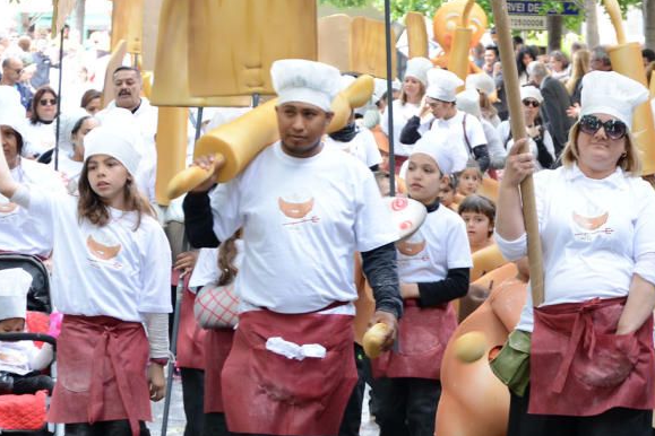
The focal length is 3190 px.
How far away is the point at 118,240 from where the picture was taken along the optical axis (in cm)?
1248

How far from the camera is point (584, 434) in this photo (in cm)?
1093

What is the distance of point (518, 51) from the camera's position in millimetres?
48221

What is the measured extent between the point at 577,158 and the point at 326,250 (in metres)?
0.99

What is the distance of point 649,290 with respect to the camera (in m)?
10.8

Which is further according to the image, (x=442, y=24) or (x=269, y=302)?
(x=442, y=24)

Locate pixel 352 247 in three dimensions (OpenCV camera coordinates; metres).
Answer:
(0.09, 0.11, 11.80)

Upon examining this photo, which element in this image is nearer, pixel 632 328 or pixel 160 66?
pixel 632 328

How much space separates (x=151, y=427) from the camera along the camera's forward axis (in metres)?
17.8

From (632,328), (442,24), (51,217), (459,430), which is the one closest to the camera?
(632,328)

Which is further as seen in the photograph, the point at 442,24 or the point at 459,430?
the point at 442,24

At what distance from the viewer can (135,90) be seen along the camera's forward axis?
1962 cm

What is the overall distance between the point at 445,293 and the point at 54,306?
6.44 ft

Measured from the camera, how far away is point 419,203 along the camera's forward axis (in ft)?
46.1

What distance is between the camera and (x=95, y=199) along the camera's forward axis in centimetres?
1255

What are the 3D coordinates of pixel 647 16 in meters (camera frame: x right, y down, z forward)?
(4.95, -3.12, 49.26)

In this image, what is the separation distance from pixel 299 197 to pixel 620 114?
4.03 ft

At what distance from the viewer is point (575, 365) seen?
425 inches

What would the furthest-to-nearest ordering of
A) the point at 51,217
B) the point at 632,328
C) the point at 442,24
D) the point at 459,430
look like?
the point at 442,24, the point at 51,217, the point at 459,430, the point at 632,328

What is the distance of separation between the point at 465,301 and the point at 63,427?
10.4 ft

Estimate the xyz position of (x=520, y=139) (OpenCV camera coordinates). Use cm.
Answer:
(66, -27, 1085)

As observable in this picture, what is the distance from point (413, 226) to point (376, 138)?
38.6ft

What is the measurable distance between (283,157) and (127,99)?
26.3ft
